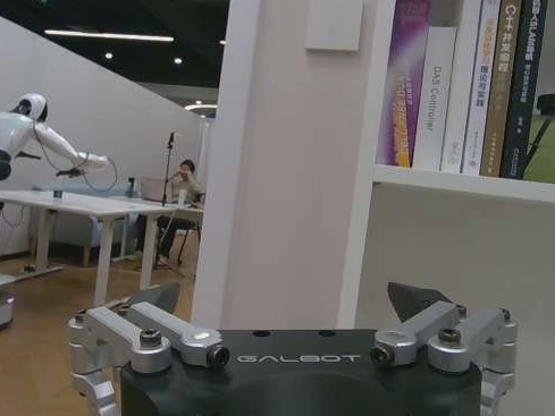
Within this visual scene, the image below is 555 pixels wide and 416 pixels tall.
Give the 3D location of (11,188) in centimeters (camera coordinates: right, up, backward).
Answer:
(-234.1, 17.0, -382.1)

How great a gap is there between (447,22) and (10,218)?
4100 millimetres

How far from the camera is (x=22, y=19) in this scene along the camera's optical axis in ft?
20.313

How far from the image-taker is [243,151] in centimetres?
74.1

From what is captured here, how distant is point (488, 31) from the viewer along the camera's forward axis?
494 millimetres

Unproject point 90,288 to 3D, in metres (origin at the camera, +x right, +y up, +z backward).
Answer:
(-1.506, -0.645, -3.550)

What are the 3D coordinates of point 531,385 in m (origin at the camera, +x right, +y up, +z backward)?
(0.372, -0.261, -0.677)

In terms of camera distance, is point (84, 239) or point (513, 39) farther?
point (84, 239)

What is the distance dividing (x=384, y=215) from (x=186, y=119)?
609.6 cm

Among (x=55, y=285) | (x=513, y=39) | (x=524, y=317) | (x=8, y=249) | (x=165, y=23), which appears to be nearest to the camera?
(x=513, y=39)

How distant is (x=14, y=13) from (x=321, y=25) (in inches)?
280.25

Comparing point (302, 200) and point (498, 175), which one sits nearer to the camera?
point (498, 175)

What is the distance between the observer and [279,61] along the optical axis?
0.728 m

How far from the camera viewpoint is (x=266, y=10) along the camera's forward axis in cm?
72.8

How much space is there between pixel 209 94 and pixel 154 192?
1.912 metres

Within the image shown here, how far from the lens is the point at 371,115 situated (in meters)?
0.466

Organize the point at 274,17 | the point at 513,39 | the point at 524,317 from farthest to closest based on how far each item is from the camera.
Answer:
the point at 274,17, the point at 524,317, the point at 513,39

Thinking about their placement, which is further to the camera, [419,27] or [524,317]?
[524,317]

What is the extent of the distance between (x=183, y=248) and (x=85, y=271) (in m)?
1.369

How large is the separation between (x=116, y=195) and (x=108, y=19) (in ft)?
11.800

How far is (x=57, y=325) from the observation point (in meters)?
2.721

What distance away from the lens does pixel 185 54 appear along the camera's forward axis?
6230 mm

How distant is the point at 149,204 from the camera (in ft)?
12.508
